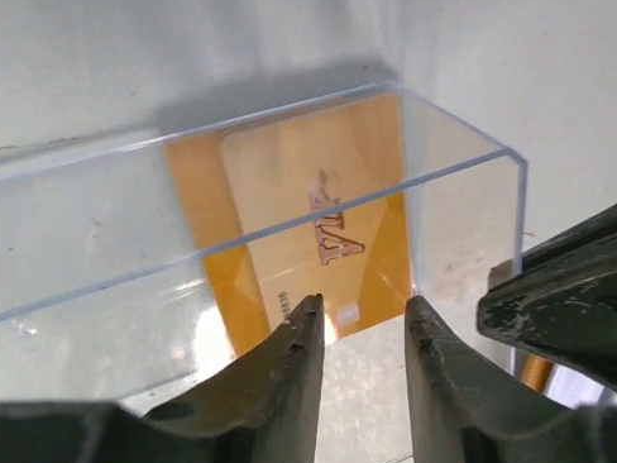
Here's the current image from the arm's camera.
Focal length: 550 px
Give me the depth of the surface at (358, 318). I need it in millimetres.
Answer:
Around 209 millimetres.
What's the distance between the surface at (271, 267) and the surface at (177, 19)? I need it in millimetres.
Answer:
Close to 81 millimetres.
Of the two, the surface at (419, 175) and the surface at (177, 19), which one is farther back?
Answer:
The surface at (419, 175) is further.
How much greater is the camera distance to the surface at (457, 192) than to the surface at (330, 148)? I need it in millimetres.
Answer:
26 millimetres, approximately.
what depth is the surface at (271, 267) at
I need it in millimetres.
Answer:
184 millimetres, roughly.
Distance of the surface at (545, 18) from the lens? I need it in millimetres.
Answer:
Somewhere near 172 millimetres.
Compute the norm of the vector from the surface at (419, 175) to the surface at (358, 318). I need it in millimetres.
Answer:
Looks like 60 millimetres.
